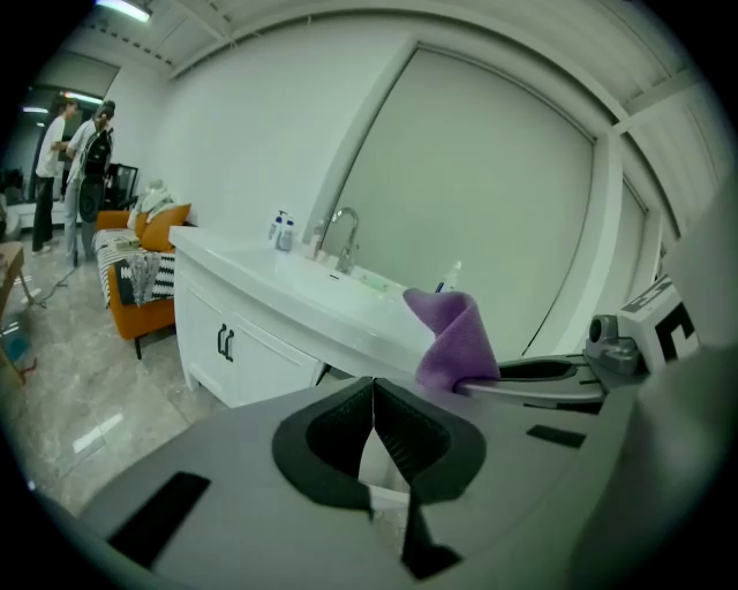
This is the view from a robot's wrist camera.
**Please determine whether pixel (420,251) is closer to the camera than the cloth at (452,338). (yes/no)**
no

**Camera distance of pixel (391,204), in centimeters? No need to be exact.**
The depth is 87 cm.

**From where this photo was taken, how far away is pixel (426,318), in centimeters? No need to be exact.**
About 16 cm.

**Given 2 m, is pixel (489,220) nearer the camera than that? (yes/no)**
yes

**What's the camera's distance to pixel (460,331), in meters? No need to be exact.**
0.12 m.

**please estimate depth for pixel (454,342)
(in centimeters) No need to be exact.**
Estimated at 12 cm.

